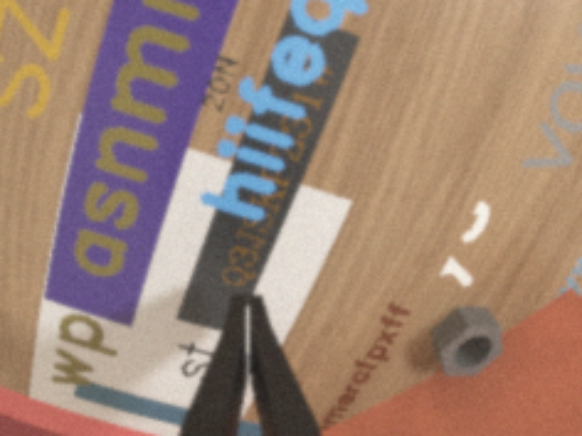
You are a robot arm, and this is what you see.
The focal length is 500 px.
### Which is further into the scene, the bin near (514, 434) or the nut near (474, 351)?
the nut

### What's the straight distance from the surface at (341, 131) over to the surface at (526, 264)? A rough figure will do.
0.10 metres

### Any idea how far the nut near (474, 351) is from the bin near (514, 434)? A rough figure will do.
0.04 metres

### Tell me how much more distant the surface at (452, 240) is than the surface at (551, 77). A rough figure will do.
0.02 metres

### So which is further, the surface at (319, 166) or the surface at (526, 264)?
the surface at (526, 264)

